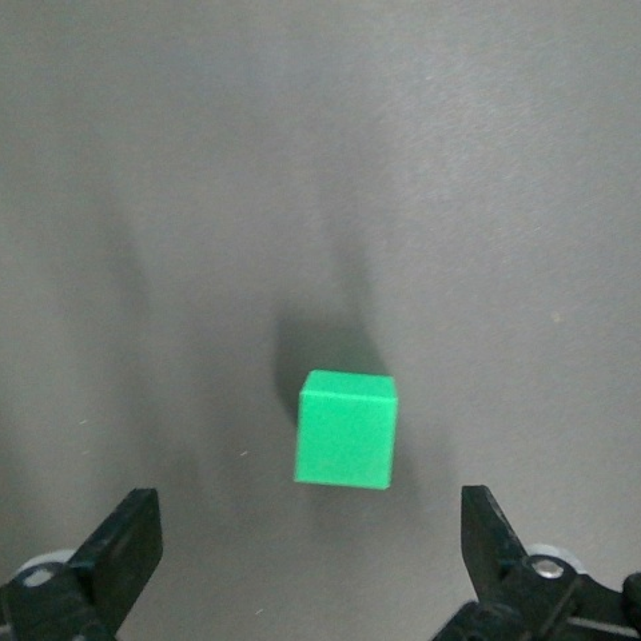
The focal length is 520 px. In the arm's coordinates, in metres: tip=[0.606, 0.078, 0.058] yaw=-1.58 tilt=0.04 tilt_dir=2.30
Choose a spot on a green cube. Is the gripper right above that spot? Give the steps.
Green cube: pixel (347, 410)
Spot straight below the gripper: (319, 483)
Gap right in the picture: about 0.011 m
Gap up in the picture: about 0.027 m
Picture right, in the arm's axes = (cos(yaw), sin(yaw)) = (cos(-1.58), sin(-1.58)) = (-0.009, -1.000)
Picture up, in the arm's axes = (-sin(yaw), cos(yaw)) = (1.000, -0.009)
Move = gap right * picture right + gap up * picture up = 0.011 * (-0.009, -1.000) + 0.027 * (1.000, -0.009) = (0.027, -0.011) m
Target = tip + move = (0.606, 0.078) + (0.027, -0.011) = (0.633, 0.067) m
Length of the move = sqrt(0.027^2 + (-0.011)^2) = 0.029 m
Lined up (within 0.02 m)? 0.029 >= 0.02, so no
